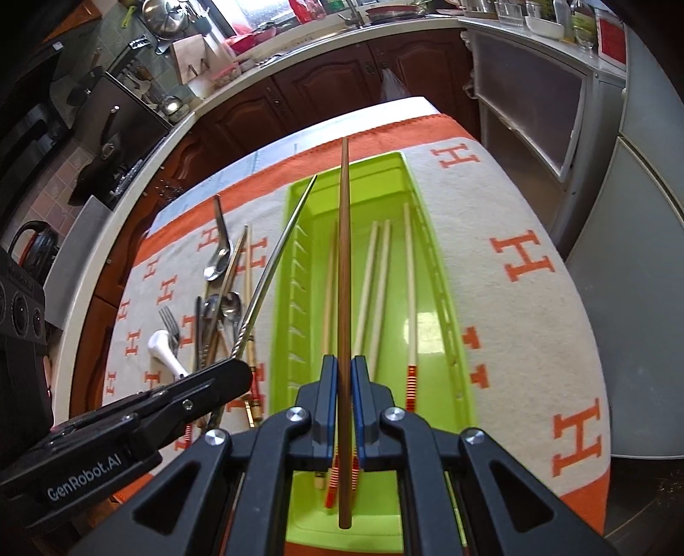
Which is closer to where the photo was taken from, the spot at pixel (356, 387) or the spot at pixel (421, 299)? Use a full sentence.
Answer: Checking the spot at pixel (356, 387) against the spot at pixel (421, 299), the one with less depth is the spot at pixel (356, 387).
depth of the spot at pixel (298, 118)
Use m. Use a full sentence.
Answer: Along the camera's viewing axis, the spot at pixel (298, 118) is 0.850 metres out.
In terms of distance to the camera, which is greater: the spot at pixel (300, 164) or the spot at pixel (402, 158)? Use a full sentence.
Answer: Measured from the camera, the farther of the spot at pixel (300, 164) and the spot at pixel (402, 158) is the spot at pixel (300, 164).
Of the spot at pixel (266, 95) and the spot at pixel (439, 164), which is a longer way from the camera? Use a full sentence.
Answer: Comparing the spot at pixel (439, 164) and the spot at pixel (266, 95), the more distant object is the spot at pixel (266, 95).
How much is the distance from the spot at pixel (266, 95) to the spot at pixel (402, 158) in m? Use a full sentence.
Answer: The estimated distance from the spot at pixel (402, 158) to the spot at pixel (266, 95) is 0.889 metres.
